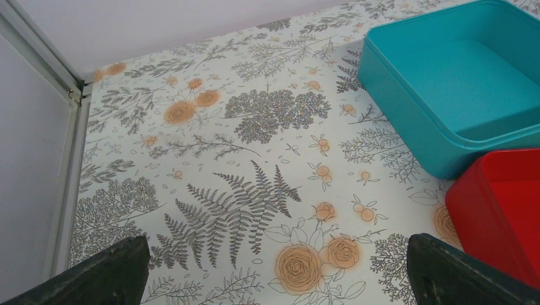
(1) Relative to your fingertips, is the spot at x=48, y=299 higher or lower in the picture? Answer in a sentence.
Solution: The spot at x=48, y=299 is lower in the picture.
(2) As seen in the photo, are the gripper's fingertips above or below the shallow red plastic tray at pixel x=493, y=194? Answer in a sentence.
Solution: The gripper's fingertips appear below the shallow red plastic tray at pixel x=493, y=194 in the photo.
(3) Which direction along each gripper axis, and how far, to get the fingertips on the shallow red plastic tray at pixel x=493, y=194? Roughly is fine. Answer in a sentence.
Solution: You'd move 15 cm to the right, 4 cm down and 9 cm forward.
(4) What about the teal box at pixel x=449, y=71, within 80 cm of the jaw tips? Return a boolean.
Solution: true
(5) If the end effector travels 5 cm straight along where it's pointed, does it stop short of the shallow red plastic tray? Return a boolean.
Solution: true
